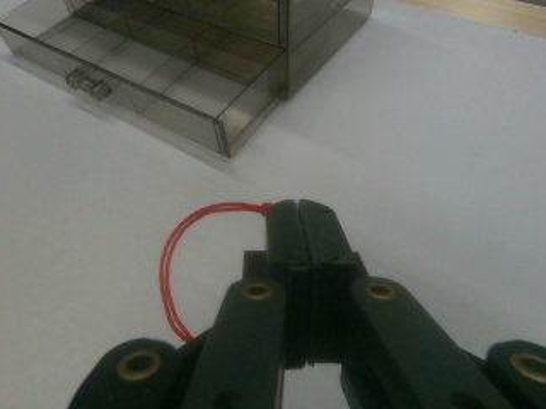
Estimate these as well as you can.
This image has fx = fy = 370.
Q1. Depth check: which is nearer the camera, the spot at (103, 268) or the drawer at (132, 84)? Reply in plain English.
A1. Of the spot at (103, 268) and the drawer at (132, 84), the one in front from the camera's view is the spot at (103, 268).

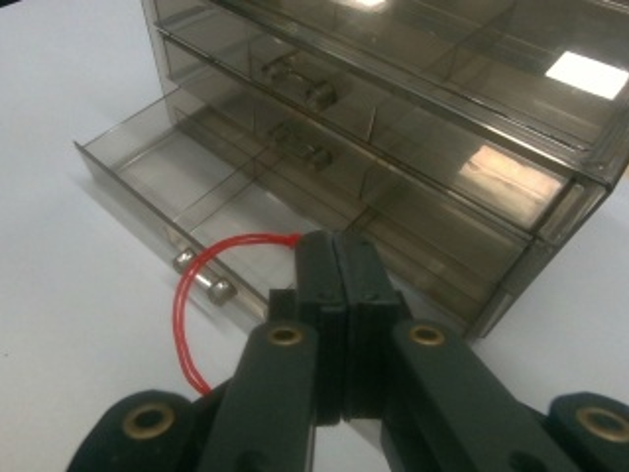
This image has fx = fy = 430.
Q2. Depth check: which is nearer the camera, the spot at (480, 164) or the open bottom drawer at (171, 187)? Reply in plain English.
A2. Of the spot at (480, 164) and the open bottom drawer at (171, 187), the one in front from the camera's view is the spot at (480, 164).

